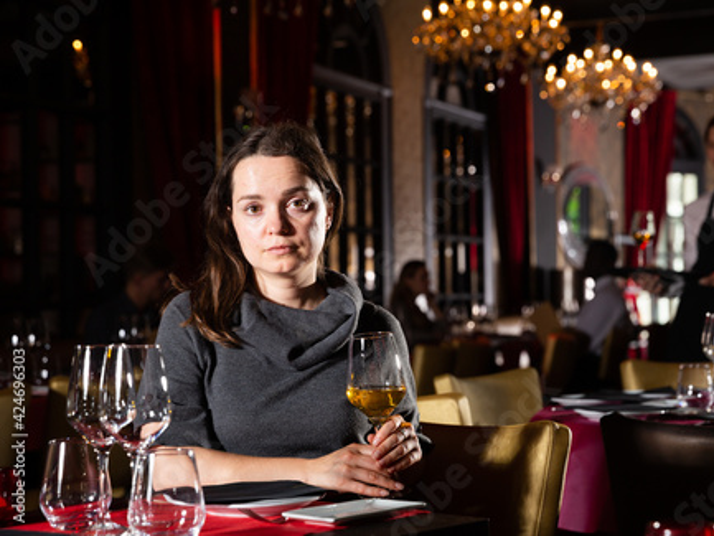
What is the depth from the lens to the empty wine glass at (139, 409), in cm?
144.7
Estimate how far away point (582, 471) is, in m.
2.744
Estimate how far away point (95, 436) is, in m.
1.455
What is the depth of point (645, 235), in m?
5.072
